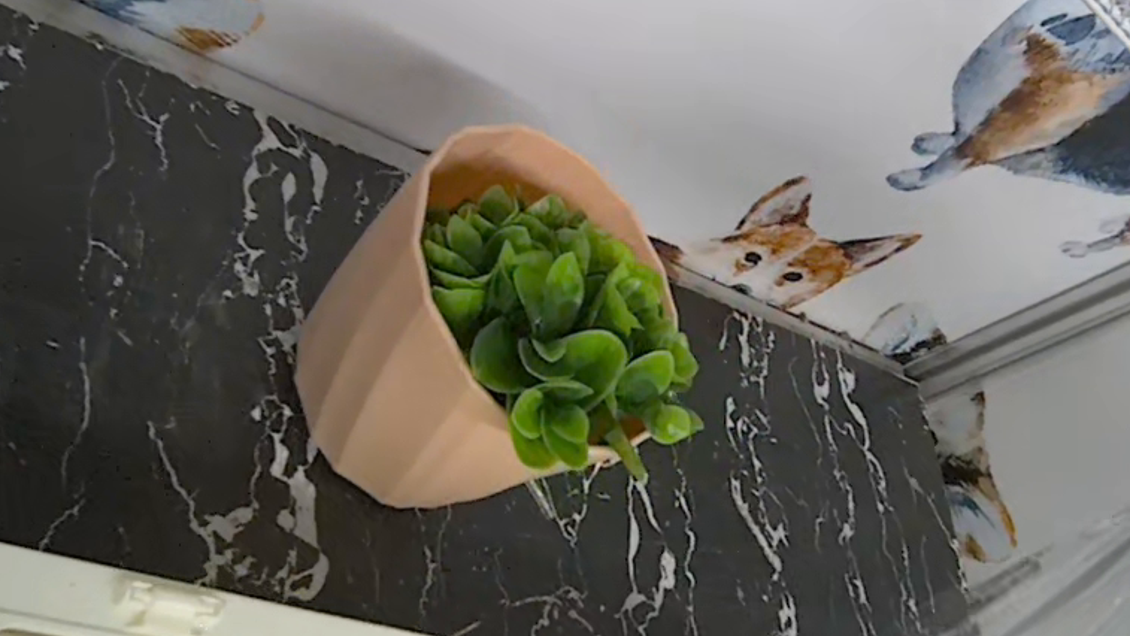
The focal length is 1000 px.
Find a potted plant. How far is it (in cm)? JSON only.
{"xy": [491, 344], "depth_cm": 35.1}
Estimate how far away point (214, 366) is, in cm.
41.2
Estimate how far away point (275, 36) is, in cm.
48.6
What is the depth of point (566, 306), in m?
0.369
